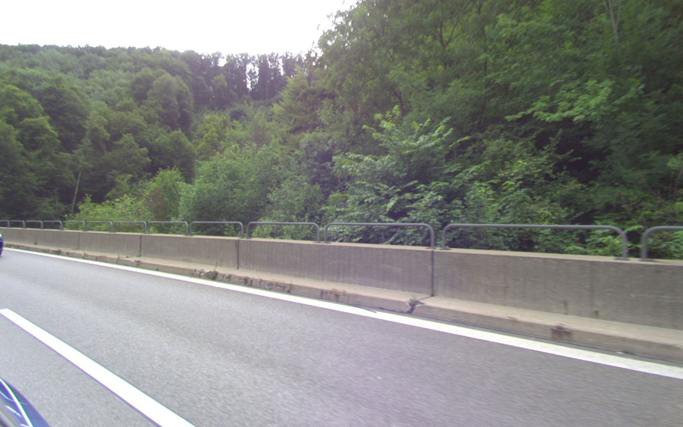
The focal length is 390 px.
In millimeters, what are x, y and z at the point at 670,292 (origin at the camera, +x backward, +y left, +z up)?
(-4367, -3544, -829)

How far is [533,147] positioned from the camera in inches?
527

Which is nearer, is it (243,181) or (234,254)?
(234,254)

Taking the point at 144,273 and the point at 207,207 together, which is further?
the point at 207,207

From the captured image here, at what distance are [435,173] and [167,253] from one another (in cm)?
912

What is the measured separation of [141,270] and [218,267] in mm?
2576

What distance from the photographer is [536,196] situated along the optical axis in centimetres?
1270

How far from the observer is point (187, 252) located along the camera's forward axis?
1053cm

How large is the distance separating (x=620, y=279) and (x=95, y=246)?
1568cm

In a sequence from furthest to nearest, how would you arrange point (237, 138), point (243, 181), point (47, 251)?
point (237, 138) > point (243, 181) > point (47, 251)

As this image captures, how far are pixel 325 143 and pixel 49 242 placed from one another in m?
13.6

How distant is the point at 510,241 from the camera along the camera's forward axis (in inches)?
407

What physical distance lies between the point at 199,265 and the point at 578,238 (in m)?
11.5

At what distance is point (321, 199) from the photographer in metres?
17.5

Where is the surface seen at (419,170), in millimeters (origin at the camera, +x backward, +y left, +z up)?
(-13183, -2597, 1422)

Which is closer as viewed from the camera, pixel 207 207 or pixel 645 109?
pixel 645 109

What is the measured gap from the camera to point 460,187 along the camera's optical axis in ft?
38.7

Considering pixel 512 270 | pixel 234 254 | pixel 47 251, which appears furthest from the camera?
pixel 47 251

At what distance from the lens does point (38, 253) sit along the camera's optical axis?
15.8 meters

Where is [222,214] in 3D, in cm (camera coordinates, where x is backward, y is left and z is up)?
(-2973, 921, -10)

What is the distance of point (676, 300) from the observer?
14.3ft

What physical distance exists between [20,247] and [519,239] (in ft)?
69.5

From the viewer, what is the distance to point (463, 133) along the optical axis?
16.3 metres
